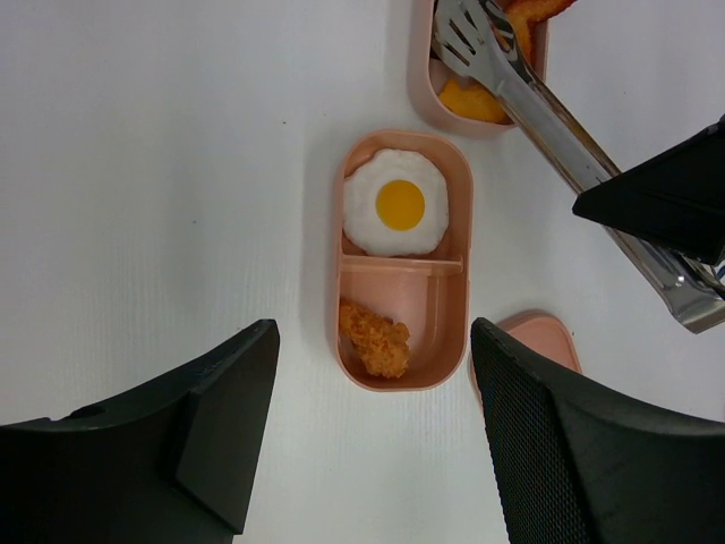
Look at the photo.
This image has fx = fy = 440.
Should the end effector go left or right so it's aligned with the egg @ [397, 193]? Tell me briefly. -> The lateral correction needed for the egg @ [397, 193] is to the right.
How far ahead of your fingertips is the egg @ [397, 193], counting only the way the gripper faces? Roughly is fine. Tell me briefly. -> The axial distance from the jaws to the egg @ [397, 193] is 19 cm.
